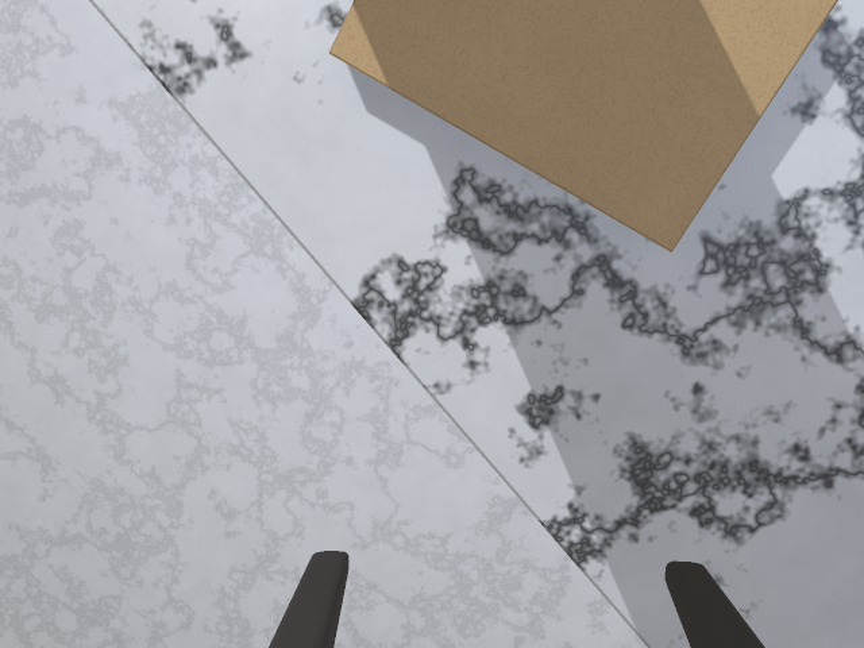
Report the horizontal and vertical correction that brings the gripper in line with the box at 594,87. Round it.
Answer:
Right 4 centimetres; up 7 centimetres
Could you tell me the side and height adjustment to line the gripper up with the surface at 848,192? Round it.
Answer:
Right 14 centimetres; up 3 centimetres
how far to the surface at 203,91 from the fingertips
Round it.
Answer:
26 centimetres
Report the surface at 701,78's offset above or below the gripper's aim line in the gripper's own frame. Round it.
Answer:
Up 7 centimetres
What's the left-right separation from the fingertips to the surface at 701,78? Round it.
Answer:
Right 8 centimetres
